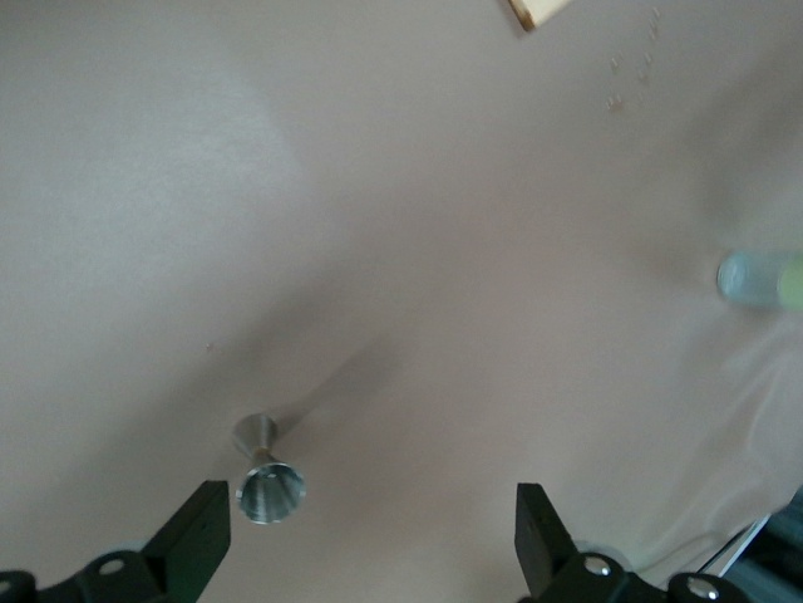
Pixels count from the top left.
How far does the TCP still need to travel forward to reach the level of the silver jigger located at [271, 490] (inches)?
7.5 in.
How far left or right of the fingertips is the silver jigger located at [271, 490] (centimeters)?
Left 9.1 cm.
